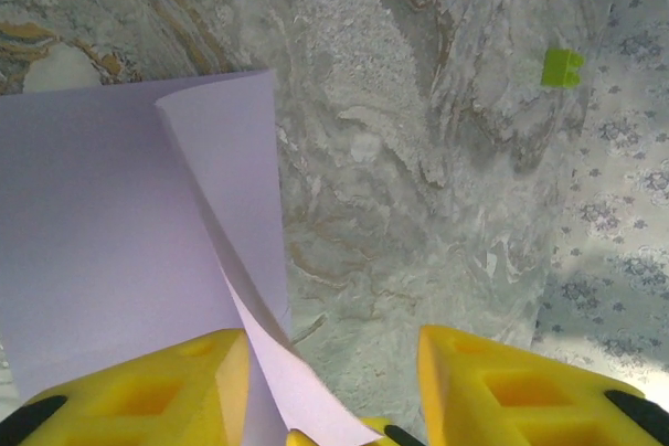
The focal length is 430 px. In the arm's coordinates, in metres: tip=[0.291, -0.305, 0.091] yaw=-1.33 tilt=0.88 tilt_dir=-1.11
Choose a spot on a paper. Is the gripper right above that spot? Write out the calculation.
Paper: at (98, 220)
Going straight down, the gripper lands at: (158, 256)
Offset right in the image ≈ -0.016 m
Offset up in the image ≈ 0.016 m
Image right, in the arm's axes = (cos(yaw), sin(yaw)) = (cos(-1.33), sin(-1.33)) = (0.238, -0.971)
Image up, in the arm's axes = (-sin(yaw), cos(yaw)) = (0.971, 0.238)
Move = offset right × image right + offset up × image up = -0.016 × (0.238, -0.971) + 0.016 × (0.971, 0.238) = (0.012, 0.019) m
Target = tip + move = (0.291, -0.305) + (0.012, 0.019) = (0.303, -0.286) m
Distance to move = √(0.012² + 0.019²) = 0.022 m
Lined up (within 0.02 m)? 0.022 ≥ 0.02, so no
